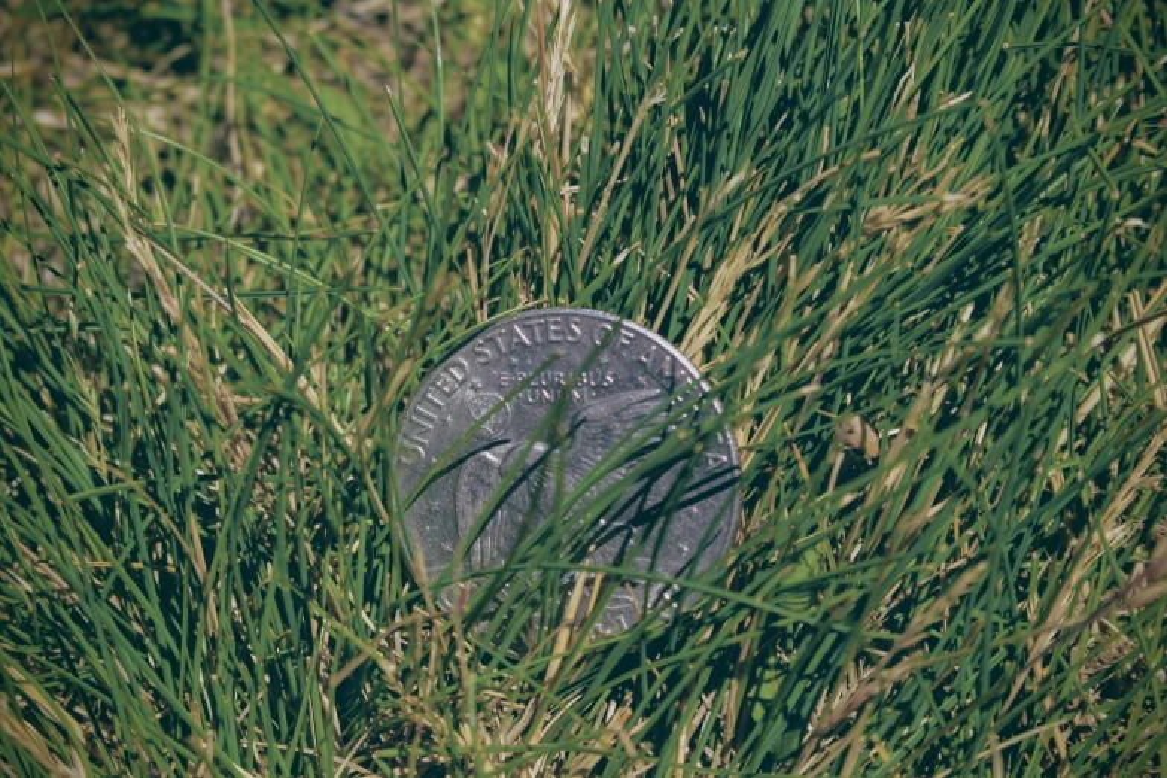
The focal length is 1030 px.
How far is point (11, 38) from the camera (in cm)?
9.8
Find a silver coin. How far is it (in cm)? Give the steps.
Pixel: (568, 458)
Endpoints: (401, 425), (738, 491)
Size in pixels = sqrt((738 - 401)^2 + (491 - 425)^2) = 343 px
Physical size ≈ 2.4 cm
Distance = focal length * physical size / size in pixels = 1030 * 2.4 / 343 = 7.2 cm
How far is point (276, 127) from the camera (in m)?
0.095
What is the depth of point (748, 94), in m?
0.075
